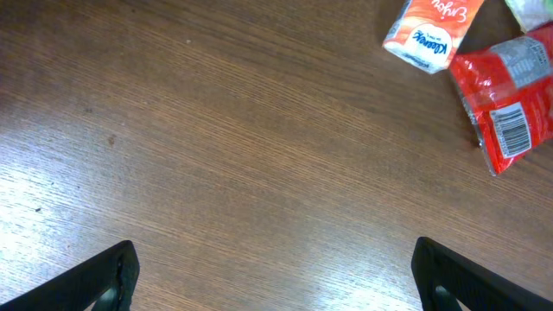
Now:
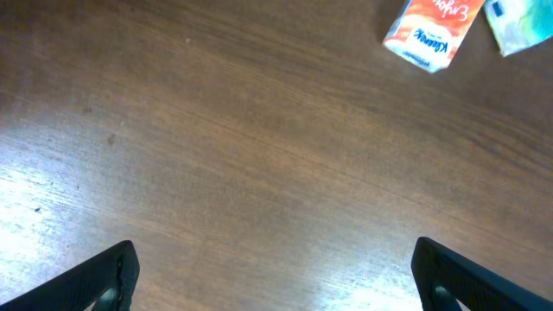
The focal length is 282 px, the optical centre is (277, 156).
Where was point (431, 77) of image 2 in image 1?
[431, 78]
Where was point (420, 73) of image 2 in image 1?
[419, 75]
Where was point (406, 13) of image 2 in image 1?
[405, 15]
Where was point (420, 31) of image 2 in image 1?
[419, 33]
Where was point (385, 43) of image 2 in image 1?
[385, 45]
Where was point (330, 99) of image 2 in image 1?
[330, 100]
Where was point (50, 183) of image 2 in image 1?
[51, 183]
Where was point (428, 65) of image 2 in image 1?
[427, 66]
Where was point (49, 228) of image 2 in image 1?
[50, 228]
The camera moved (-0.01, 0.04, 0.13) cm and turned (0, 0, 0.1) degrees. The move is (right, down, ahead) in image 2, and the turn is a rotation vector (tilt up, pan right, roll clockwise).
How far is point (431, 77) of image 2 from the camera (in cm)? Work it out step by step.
Match in image 1: (431, 78)
Lens distortion: small
Corrected for the turn = (431, 78) rotated by (0, 0, -0.1) degrees = (431, 78)
Disparity in y = 78 - 77 = 1 px, too small to triangulate
Estimated depth ≈ 25.9 cm
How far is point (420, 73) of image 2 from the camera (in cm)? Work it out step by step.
Match in image 1: (419, 75)
Lens distortion: small
Corrected for the turn = (419, 75) rotated by (0, 0, -0.1) degrees = (419, 75)
Disparity in y = 75 - 73 = 2 px, too small to triangulate
Estimated depth ≈ 25.8 cm
